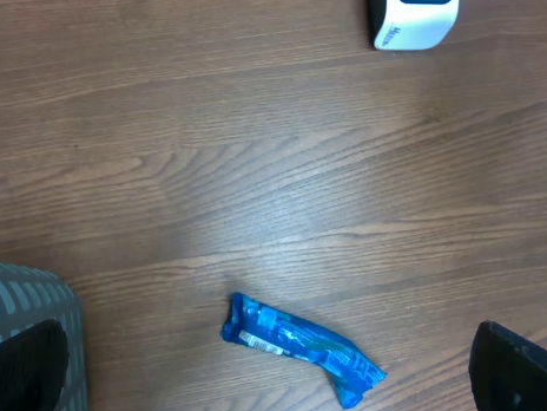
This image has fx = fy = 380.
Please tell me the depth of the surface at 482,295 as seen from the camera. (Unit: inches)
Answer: 18.7 inches
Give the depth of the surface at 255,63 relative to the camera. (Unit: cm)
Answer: 47.7 centimeters
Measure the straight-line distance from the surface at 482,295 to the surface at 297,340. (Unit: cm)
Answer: 24.8 centimeters
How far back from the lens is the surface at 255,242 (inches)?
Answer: 17.6 inches
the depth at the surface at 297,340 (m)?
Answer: 0.394 meters
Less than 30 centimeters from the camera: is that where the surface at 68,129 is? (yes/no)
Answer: no
